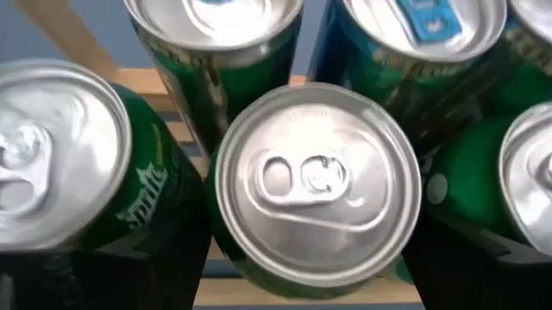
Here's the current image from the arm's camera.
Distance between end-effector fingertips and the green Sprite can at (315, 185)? 4.2 centimeters.
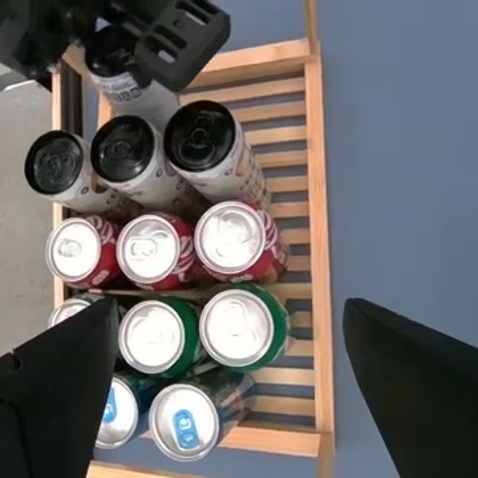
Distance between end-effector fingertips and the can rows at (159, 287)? 23.5 centimeters.
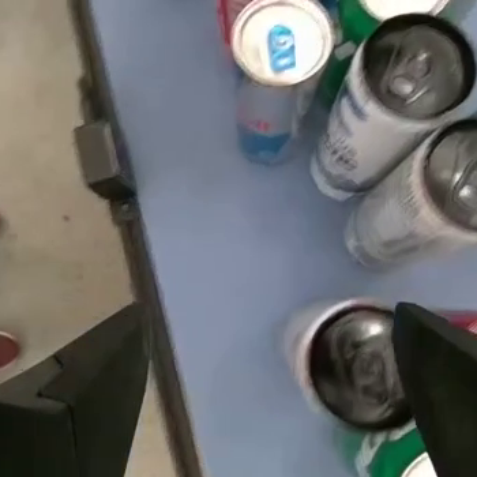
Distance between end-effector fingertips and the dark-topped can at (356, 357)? 8.5 centimeters.
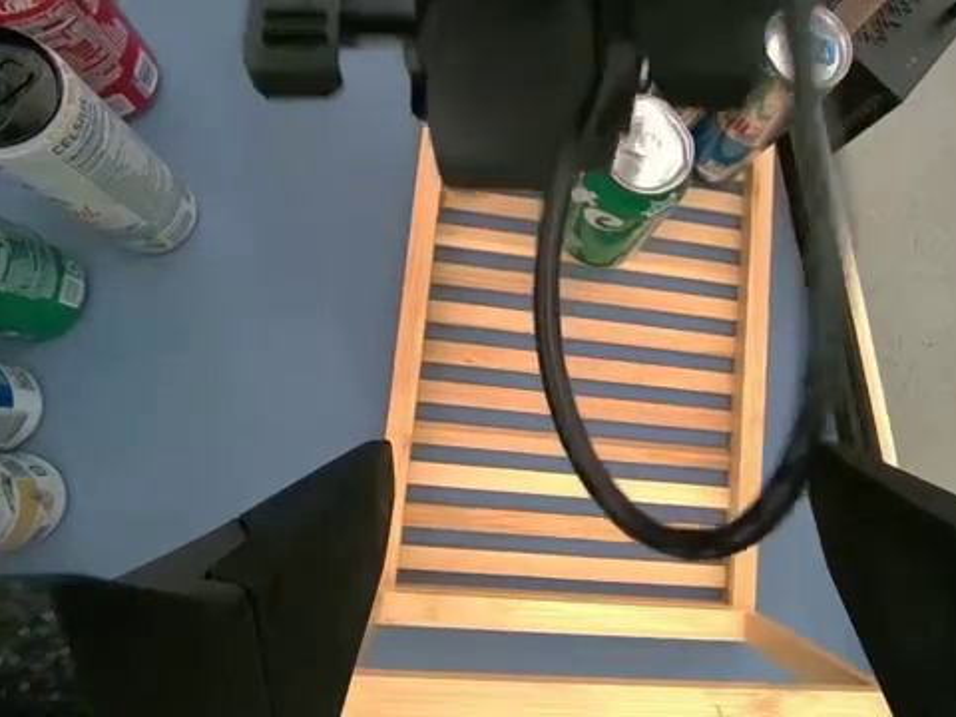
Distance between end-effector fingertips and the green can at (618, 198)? 27.1 centimeters.
